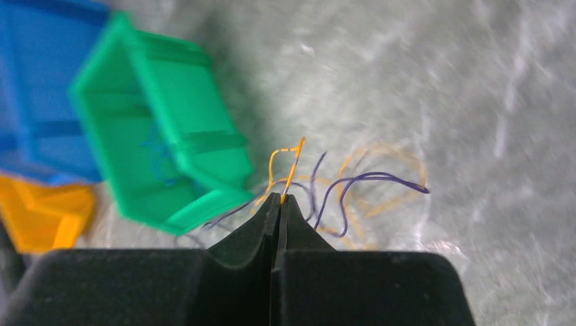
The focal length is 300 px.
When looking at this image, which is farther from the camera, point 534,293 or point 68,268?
point 534,293

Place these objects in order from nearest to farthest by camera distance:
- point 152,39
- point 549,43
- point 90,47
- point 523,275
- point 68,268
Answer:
point 68,268 → point 549,43 → point 523,275 → point 152,39 → point 90,47

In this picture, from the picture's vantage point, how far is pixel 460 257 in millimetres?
202

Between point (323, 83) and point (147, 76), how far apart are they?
0.452 feet

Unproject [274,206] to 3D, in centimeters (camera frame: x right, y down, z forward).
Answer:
(-0.8, 1.8, 11.8)

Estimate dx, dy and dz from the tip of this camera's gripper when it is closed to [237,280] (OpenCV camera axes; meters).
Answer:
(-0.003, -0.001, -0.104)

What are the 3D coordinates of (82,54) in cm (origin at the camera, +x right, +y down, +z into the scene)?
(-25.2, -12.8, 34.8)

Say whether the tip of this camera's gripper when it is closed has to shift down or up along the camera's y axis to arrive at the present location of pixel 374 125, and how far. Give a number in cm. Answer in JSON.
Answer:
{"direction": "up", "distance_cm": 4.5}

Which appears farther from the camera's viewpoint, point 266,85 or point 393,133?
point 266,85

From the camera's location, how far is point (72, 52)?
0.338 meters

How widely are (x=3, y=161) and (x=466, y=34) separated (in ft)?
1.740

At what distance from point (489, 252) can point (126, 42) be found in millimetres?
326

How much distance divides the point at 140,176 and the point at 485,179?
0.303m

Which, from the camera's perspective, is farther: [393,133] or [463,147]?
[393,133]

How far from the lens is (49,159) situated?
307mm

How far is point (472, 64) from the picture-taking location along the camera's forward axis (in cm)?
18.3

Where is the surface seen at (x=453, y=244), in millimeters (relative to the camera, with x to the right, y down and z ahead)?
(111, 57, 203)

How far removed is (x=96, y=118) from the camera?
0.293 meters

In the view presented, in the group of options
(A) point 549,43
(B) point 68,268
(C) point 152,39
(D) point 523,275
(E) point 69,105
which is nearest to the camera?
(B) point 68,268

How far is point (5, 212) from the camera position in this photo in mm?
476

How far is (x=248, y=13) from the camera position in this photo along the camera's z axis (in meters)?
0.265

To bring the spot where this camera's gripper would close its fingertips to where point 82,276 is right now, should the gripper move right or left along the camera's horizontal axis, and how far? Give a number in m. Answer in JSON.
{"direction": "left", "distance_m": 0.017}

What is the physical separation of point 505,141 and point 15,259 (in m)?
0.924

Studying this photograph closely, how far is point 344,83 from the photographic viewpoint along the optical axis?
8.96 inches

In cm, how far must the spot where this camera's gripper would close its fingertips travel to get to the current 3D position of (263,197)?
13.9

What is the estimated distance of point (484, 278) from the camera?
0.196 meters

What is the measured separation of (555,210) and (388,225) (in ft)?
0.327
